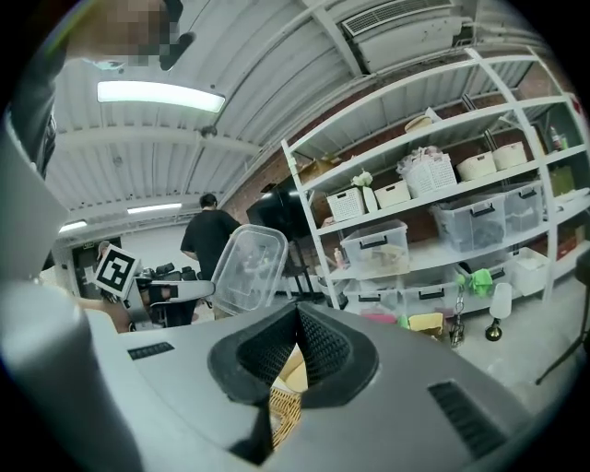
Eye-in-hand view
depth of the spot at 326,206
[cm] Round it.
Estimated at 171 cm.
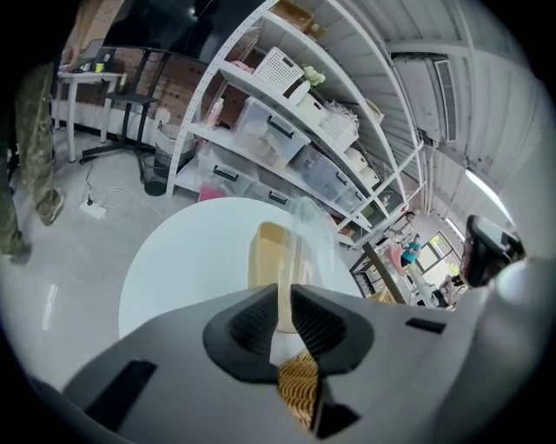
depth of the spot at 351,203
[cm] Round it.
Estimated at 144 cm.
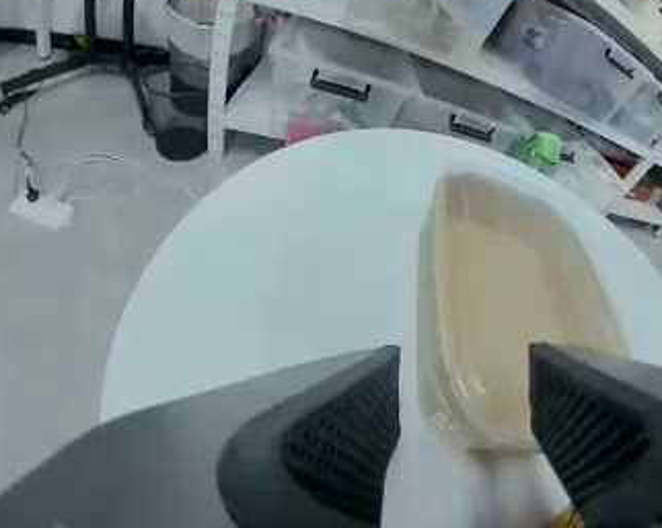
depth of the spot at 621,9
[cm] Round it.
Estimated at 47 cm.
